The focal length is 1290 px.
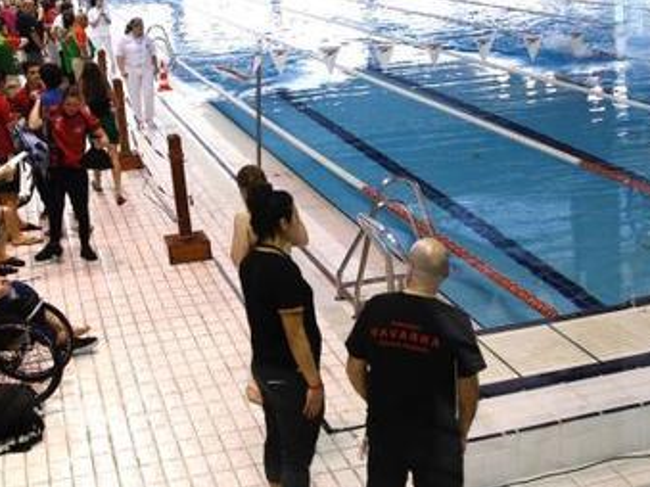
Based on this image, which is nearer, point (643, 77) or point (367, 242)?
point (367, 242)

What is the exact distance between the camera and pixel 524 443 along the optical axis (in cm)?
526

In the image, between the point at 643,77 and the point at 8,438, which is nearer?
the point at 8,438

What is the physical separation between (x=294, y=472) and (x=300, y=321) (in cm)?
62

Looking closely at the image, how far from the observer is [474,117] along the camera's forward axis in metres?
14.3

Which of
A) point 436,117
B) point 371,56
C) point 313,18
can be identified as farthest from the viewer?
point 313,18

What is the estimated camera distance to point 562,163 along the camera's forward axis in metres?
11.6

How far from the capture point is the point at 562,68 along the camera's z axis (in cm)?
1753

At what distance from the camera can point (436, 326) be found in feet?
12.6

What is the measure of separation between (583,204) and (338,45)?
37.6 feet

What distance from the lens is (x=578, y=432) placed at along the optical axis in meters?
5.34

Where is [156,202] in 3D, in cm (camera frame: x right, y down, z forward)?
(-141, -34, 1091)

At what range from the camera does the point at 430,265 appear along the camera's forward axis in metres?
3.83

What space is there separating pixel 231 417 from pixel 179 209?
3019 mm

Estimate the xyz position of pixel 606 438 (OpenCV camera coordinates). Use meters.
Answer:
(1.20, 0.83, 5.39)

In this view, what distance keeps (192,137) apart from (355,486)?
8.94 metres

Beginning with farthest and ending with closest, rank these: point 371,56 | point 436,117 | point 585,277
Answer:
point 371,56
point 436,117
point 585,277

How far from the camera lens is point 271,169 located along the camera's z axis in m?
11.4

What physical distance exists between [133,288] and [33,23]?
1100 cm

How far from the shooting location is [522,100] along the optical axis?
15.1 metres

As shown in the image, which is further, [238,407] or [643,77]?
[643,77]

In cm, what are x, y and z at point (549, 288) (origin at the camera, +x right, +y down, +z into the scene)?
(140, 28, 796)

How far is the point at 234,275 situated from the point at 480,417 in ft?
10.3
